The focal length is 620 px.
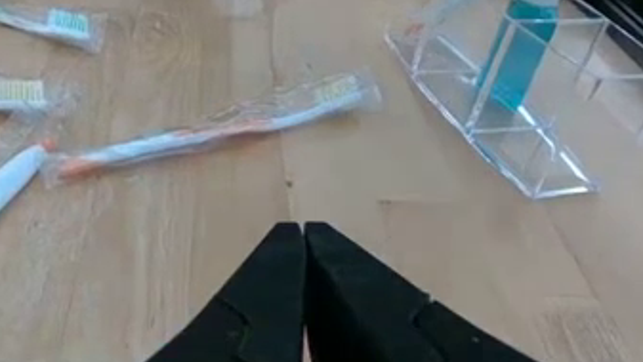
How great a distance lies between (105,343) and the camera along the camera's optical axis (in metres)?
0.227

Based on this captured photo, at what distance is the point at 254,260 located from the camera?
0.089m

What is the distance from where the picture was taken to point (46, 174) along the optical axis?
0.930ft

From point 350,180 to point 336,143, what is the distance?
0.031 meters

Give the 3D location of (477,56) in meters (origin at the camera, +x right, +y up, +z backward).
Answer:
(0.114, 0.093, -0.472)

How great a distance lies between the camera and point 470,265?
0.304 m

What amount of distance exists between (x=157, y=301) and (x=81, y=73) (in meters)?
0.174

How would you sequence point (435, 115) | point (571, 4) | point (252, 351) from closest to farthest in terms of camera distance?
point (252, 351) < point (435, 115) < point (571, 4)

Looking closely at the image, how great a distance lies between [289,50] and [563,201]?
0.641 feet

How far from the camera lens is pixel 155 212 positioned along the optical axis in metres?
0.283

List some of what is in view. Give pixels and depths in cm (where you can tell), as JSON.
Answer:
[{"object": "blue mouthwash bottle", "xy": [519, 39], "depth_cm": 38.1}, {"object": "clear plastic holder", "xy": [508, 107]}]

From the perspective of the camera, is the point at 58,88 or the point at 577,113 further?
the point at 577,113

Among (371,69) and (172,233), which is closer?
(172,233)

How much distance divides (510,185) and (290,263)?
0.291 m

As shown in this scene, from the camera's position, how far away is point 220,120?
34.6 cm

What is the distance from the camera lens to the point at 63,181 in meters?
0.284

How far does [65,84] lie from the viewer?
340 millimetres

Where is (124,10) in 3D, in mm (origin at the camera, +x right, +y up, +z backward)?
(-140, 122, -420)
